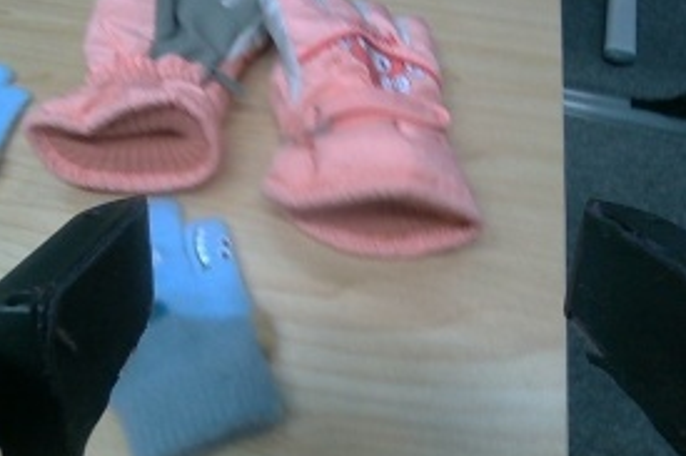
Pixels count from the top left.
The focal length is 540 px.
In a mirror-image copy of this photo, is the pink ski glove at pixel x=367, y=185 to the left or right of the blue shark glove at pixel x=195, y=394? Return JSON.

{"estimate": "left"}

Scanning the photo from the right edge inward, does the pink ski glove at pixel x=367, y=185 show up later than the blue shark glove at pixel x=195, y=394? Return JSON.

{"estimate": "no"}

